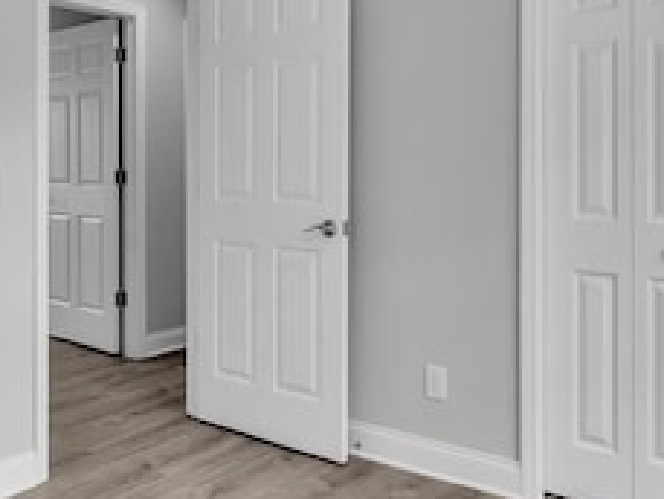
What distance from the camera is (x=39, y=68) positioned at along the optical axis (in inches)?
112

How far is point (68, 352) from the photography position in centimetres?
489

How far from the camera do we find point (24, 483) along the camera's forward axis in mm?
2924

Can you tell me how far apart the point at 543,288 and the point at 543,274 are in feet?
0.16

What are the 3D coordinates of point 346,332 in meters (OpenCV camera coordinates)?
(0.05, 0.30, 3.14)

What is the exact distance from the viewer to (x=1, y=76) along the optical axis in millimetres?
2734

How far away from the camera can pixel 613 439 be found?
2.71 m

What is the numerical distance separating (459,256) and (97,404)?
6.38ft

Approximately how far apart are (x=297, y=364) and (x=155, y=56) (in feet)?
7.57

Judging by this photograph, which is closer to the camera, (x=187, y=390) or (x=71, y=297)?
(x=187, y=390)

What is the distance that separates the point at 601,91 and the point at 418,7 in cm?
76

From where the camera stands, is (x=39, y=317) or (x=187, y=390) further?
(x=187, y=390)

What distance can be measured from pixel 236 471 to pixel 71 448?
72 cm

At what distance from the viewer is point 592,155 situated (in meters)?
2.63

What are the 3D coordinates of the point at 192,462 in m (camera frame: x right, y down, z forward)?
(-0.53, 0.80, 3.18)

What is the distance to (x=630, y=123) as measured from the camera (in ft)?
8.36

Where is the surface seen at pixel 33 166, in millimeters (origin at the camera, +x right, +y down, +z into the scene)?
(-1063, -300, 2852)

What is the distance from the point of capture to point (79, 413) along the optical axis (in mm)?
3754

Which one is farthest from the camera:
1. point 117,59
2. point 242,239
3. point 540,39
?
point 117,59

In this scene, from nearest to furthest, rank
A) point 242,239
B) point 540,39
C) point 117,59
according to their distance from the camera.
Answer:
point 540,39, point 242,239, point 117,59

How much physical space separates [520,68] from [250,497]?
5.68ft

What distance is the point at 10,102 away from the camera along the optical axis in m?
2.77

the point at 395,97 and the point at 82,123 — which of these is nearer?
the point at 395,97
